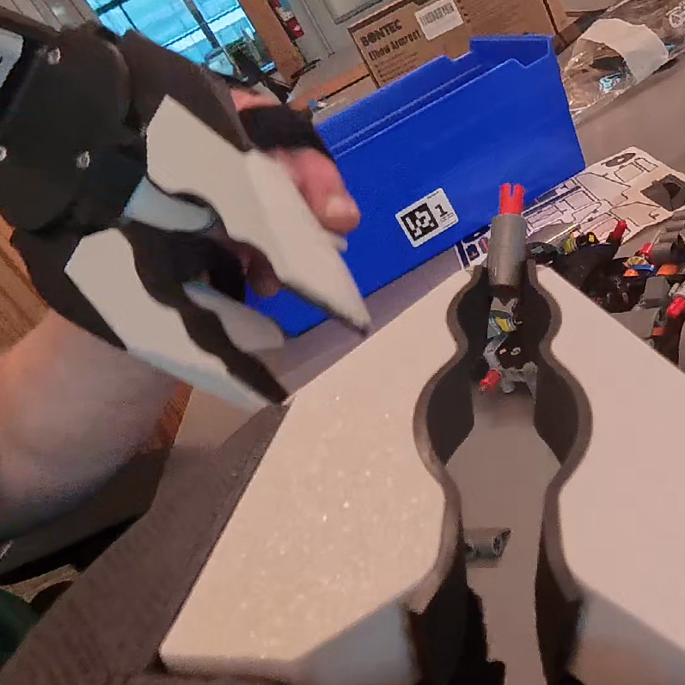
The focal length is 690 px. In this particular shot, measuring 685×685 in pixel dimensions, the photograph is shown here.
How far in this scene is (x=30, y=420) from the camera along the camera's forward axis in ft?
1.47

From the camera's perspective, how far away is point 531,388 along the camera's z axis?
29.9 cm

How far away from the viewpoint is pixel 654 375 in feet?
0.30

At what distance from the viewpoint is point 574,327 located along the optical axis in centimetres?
10.5
